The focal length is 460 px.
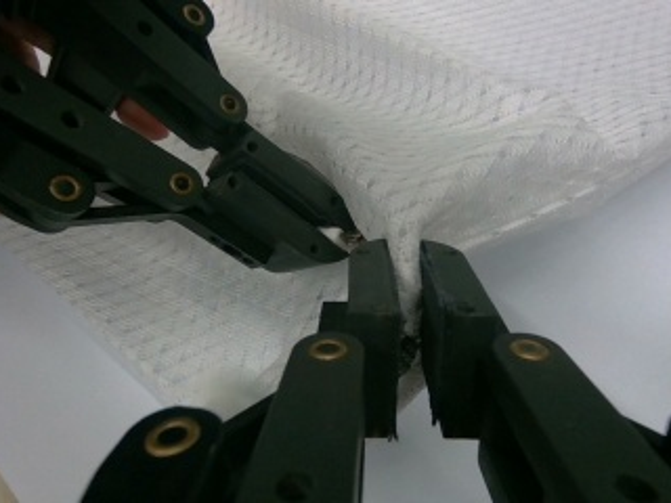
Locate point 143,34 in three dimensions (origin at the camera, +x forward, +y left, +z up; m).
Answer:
(0.100, 0.041, 0.047)

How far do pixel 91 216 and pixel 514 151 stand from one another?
96mm

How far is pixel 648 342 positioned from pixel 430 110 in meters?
0.104

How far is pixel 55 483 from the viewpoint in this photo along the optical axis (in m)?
0.146

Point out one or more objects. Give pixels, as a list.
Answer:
- mesh (409, 260)

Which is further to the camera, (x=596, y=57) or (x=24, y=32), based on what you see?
(x=596, y=57)

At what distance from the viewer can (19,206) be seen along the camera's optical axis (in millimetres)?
88

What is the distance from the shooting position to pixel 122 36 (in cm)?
9.8

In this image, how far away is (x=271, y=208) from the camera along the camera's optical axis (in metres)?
0.097

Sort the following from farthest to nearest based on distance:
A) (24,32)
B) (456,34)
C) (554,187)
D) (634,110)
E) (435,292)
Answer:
(456,34) > (634,110) > (554,187) > (24,32) > (435,292)

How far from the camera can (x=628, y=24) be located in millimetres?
185

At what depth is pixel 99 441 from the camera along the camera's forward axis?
0.149 metres

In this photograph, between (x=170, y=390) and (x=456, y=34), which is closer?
(x=170, y=390)

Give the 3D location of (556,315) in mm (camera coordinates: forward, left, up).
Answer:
(147, -74, -21)

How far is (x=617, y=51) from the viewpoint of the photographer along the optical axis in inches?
7.01

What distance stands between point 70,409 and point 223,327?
0.192ft

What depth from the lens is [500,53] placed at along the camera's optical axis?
188 mm

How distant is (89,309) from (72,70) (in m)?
0.092
